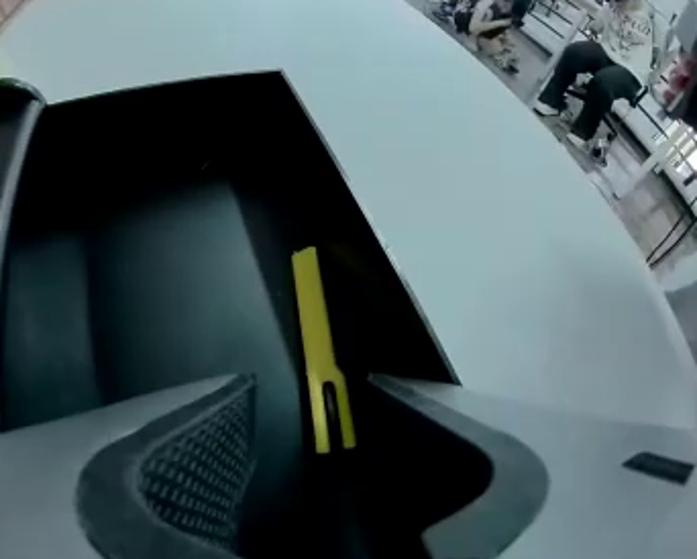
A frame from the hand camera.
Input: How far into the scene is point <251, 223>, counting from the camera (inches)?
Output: 6.4 in
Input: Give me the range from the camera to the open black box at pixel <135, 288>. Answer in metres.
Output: 0.134 m
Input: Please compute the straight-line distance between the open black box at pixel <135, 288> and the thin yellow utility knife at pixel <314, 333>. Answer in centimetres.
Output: 9.2 cm
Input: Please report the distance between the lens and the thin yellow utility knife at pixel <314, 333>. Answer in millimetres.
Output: 140 mm
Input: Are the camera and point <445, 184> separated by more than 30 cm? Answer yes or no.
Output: no
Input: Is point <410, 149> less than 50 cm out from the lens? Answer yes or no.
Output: yes
